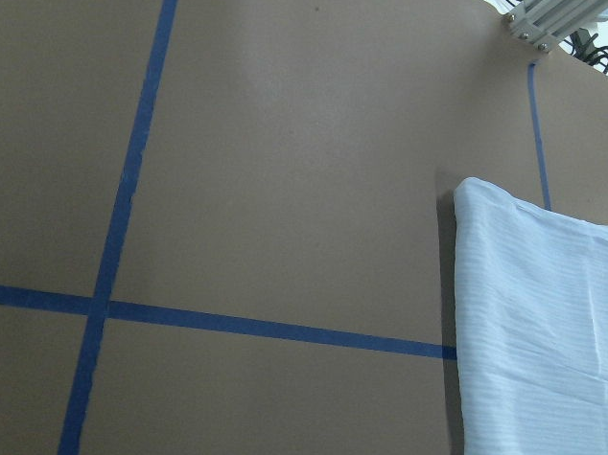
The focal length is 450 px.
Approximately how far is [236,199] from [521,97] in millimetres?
370

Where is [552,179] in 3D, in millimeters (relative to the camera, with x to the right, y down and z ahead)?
(265, -51, 475)

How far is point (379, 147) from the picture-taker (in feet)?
1.24

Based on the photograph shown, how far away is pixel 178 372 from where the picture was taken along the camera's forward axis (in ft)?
0.83

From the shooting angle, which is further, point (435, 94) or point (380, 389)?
point (435, 94)

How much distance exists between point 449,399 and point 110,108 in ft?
1.02

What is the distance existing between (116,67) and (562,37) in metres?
0.50

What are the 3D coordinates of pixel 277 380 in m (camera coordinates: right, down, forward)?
(-0.016, 0.096, 0.278)

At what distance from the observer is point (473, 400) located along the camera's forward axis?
0.33 m

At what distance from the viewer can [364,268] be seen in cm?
33.3

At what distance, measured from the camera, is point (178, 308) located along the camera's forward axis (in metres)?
0.27

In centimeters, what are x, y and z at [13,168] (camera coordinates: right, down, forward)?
(-16.3, -3.3, 25.0)

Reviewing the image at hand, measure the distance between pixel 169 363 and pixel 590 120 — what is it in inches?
22.27

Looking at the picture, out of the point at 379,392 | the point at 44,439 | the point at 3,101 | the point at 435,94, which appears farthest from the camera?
the point at 435,94

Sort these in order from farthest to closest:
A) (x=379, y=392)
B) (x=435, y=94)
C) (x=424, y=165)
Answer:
(x=435, y=94)
(x=424, y=165)
(x=379, y=392)

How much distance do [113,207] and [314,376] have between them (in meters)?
0.16

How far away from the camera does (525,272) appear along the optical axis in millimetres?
408

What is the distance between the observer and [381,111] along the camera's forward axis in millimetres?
393

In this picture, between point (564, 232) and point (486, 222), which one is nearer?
point (486, 222)

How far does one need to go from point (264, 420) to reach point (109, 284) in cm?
12.1

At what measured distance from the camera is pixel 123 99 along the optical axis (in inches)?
11.49

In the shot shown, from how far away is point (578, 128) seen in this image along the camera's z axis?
534mm

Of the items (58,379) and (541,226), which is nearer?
(58,379)
